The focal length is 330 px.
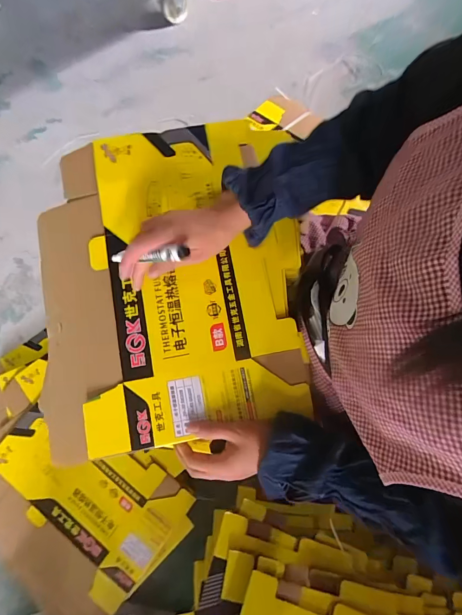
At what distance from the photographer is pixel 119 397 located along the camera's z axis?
424 mm

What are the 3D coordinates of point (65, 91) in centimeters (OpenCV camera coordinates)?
(-60.1, -78.4, 117.9)

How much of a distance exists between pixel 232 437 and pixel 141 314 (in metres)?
0.201

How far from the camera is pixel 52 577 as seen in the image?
75.7 centimetres

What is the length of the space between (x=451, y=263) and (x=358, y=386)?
0.447ft

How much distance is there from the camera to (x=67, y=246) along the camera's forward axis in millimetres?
500

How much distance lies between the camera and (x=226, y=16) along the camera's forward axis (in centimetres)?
123.7

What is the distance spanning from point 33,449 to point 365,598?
0.753 metres

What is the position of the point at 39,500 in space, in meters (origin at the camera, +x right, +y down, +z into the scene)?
(-0.454, 0.457, 0.770)

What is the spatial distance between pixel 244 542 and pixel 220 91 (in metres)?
1.518

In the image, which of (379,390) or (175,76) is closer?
(379,390)

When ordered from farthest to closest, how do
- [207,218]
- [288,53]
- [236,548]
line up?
[288,53] > [236,548] > [207,218]

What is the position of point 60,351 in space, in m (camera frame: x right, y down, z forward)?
(-0.238, 0.061, 0.456)

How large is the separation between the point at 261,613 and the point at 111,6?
1.659 meters

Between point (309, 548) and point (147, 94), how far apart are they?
148.9 centimetres

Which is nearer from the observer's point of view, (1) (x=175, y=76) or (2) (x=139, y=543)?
(2) (x=139, y=543)

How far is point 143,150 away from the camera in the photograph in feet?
1.611

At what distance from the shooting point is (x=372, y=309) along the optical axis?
278 millimetres

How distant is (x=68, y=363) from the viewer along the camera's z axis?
447 mm

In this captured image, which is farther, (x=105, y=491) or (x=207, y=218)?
(x=105, y=491)

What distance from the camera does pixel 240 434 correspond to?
0.400 meters

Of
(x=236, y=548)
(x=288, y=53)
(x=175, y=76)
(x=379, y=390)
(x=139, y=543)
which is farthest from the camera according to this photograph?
(x=288, y=53)

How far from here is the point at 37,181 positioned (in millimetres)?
1090
